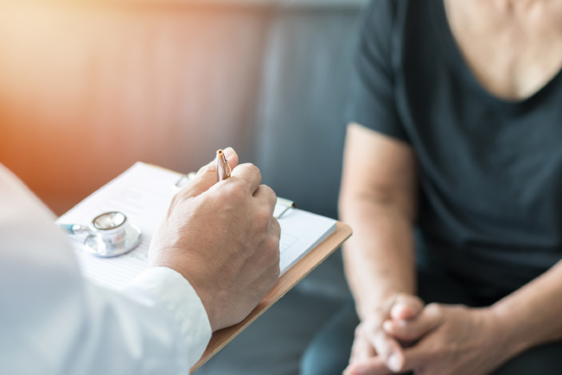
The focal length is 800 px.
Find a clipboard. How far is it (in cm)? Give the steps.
Pixel: (139, 258)
Edges: (71, 209), (307, 273)
Size in pixels = sqrt((307 - 71)**2 + (273 - 209)**2) = 245 px
Physical size ~ 23.8 cm
Depth = focal length * physical size / size in pixels = 800 * 23.8 / 245 = 77.7 cm
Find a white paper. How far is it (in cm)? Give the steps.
Pixel: (147, 214)
Edges: (56, 221), (335, 228)
Size in pixels = sqrt((335 - 56)**2 + (228 - 221)**2) = 279 px
Physical size ~ 27.7 cm
Depth = focal length * physical size / size in pixels = 800 * 27.7 / 279 = 79.4 cm
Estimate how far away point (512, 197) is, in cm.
99.0
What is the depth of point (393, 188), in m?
1.06
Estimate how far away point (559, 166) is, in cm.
94.7
